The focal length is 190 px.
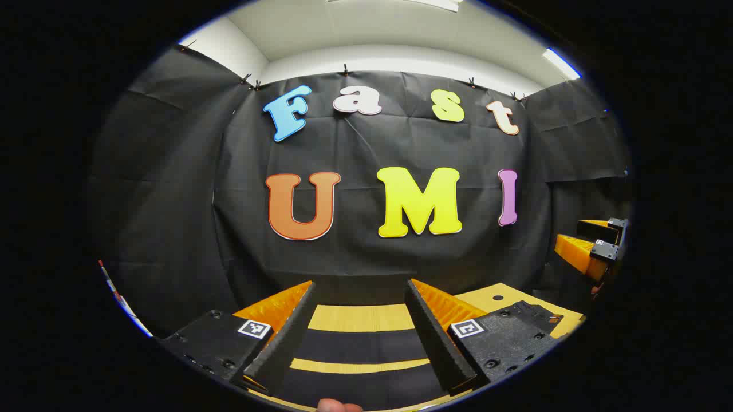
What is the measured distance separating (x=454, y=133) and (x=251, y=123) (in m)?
0.953

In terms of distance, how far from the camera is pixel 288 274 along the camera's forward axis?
26.21 inches

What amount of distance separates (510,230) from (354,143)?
843 millimetres

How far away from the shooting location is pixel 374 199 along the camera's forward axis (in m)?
0.685

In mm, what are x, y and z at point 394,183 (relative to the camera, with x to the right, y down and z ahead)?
(111, -118, 682)

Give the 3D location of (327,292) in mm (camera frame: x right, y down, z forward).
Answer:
(-152, 379, 666)

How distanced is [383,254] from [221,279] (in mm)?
737

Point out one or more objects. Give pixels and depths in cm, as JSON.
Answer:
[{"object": "black cloth wall", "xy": [366, 251], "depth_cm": 67.5}, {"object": "yellow wooden table", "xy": [361, 317], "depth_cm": 57.3}]

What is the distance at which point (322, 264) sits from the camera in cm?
67.0

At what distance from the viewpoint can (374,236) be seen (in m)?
0.678

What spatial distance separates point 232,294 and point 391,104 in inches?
48.72

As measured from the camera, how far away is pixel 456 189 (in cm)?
67.6

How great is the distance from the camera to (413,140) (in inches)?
27.15

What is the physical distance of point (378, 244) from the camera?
676 mm

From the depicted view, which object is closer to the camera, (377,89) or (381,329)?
(381,329)

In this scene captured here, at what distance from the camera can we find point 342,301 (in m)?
0.667

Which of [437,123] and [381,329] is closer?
[381,329]

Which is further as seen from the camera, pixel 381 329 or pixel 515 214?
pixel 515 214
